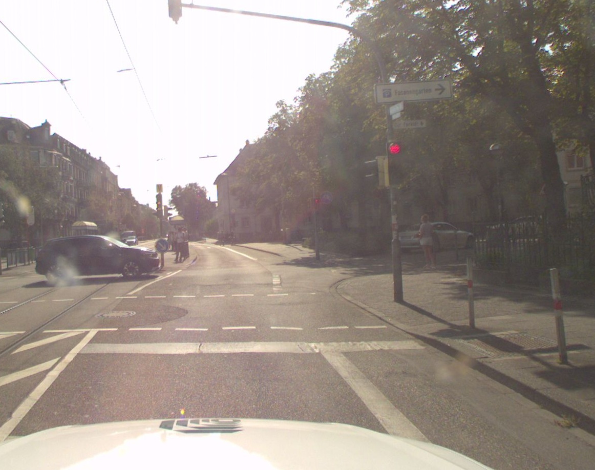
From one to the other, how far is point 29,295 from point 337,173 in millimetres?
19519

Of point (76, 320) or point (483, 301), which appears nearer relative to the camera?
point (76, 320)

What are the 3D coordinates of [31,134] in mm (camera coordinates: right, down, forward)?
(-40356, -15130, 68730)

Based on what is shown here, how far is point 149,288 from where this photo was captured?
13.2 metres

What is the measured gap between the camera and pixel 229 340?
6806 millimetres

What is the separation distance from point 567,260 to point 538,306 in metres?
1.62

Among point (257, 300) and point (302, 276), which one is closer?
point (257, 300)

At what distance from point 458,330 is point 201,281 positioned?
30.6 ft

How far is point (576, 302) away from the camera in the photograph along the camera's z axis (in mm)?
8773

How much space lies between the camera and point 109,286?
13773 mm

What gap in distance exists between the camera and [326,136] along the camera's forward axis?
93.4ft

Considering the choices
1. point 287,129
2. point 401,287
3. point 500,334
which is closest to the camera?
point 500,334

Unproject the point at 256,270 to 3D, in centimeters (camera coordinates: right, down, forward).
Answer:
(-166, 133, 1881)

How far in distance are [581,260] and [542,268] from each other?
60 centimetres

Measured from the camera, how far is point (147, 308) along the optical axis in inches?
375

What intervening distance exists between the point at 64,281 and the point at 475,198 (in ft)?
161

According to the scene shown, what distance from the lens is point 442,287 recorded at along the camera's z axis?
11517 millimetres

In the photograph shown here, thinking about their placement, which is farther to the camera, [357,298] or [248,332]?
[357,298]

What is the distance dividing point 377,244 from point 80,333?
886 inches

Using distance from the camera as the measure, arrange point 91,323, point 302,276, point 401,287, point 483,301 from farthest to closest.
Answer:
1. point 302,276
2. point 401,287
3. point 483,301
4. point 91,323

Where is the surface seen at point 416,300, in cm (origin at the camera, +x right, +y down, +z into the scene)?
(212, 123, 1009)

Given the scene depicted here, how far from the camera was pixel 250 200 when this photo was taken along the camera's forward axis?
7200 centimetres

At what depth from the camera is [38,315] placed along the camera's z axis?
8785 mm
